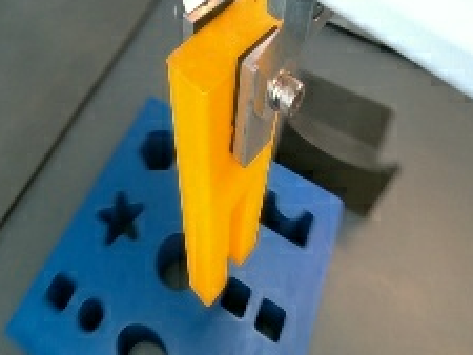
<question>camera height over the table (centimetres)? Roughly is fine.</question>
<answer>33</answer>
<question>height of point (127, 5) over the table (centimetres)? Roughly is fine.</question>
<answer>3</answer>
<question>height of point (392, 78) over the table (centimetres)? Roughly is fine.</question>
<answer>0</answer>
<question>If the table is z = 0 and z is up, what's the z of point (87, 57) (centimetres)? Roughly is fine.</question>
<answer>3</answer>
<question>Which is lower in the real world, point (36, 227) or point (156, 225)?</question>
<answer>point (36, 227)</answer>
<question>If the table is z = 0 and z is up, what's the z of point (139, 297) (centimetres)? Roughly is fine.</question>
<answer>5</answer>
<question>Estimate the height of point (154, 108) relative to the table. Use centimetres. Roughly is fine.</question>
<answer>5</answer>
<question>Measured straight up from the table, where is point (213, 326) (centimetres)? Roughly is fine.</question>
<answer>5</answer>
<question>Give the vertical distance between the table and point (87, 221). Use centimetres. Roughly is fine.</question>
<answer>5</answer>
